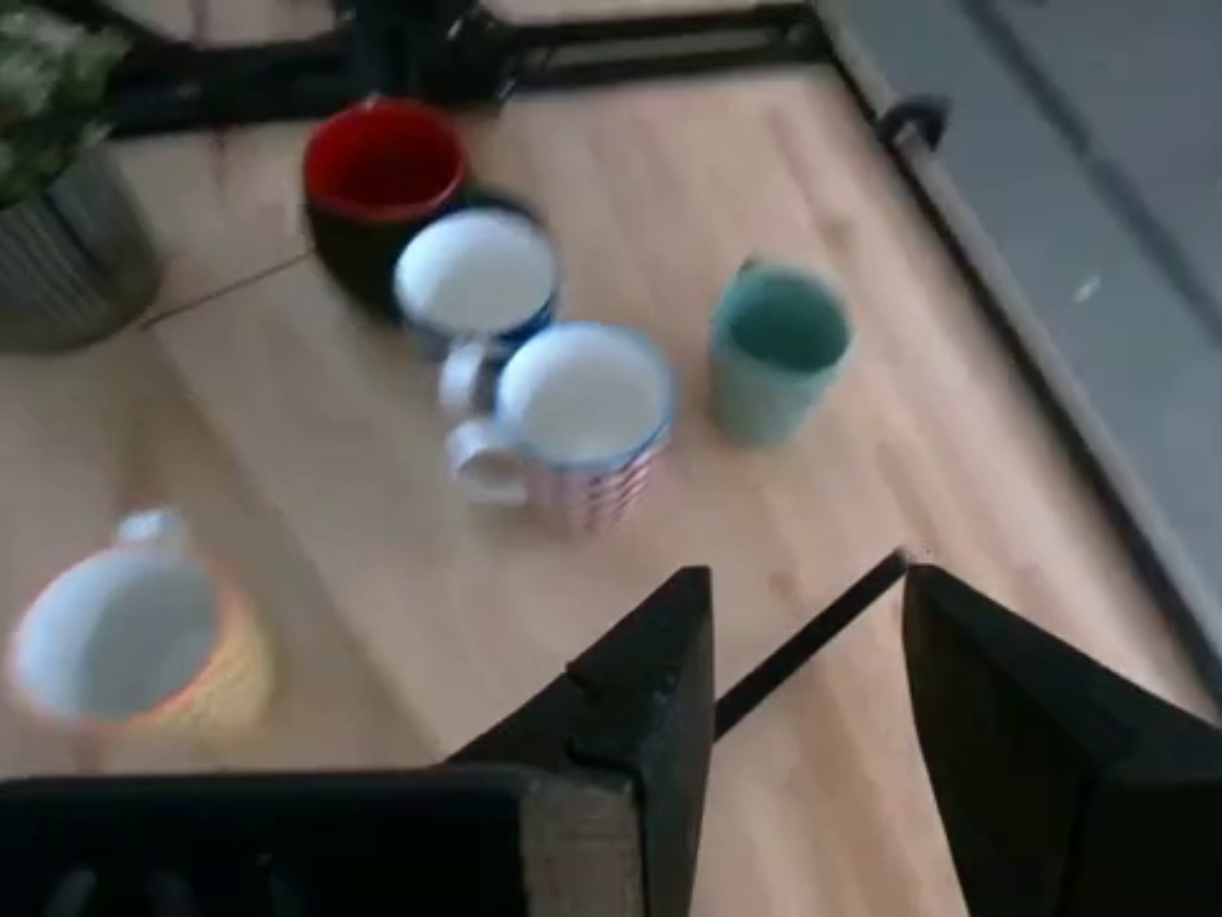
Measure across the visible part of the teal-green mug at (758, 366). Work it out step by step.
True span: about 11.6 cm
Edges: (719, 426), (816, 280)
Span in the image = sqrt((816 - 719)^2 + (426 - 280)^2) = 175 px
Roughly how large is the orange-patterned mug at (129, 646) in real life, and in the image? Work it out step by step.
True span: about 9.5 cm
Edges: (67, 571), (202, 734)
Span in the image = sqrt((202 - 67)^2 + (734 - 571)^2) = 212 px
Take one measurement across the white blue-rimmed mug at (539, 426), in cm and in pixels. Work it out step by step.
True span: about 10.1 cm
Edges: (459, 426), (670, 426)
Span in the image = 670 - 459 = 211 px
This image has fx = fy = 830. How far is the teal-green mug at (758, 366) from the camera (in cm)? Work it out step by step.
Distance = focal length * true span / span in the image = 830 * 11.6 / 175 = 55.0 cm
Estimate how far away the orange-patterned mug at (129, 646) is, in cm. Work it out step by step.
Distance = focal length * true span / span in the image = 830 * 9.5 / 212 = 37.2 cm
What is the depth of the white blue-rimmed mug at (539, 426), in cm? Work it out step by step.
Distance = focal length * true span / span in the image = 830 * 10.1 / 211 = 39.7 cm
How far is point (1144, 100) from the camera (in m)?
2.301
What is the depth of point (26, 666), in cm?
34.9
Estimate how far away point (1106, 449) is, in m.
0.626
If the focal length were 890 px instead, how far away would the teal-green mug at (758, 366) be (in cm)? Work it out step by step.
Distance = focal length * true span / span in the image = 890 * 11.6 / 175 = 59.0 cm
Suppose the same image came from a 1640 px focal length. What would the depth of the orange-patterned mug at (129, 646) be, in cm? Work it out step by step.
Distance = focal length * true span / span in the image = 1640 * 9.5 / 212 = 73.5 cm
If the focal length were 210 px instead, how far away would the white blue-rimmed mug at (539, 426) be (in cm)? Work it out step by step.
Distance = focal length * true span / span in the image = 210 * 10.1 / 211 = 10.1 cm
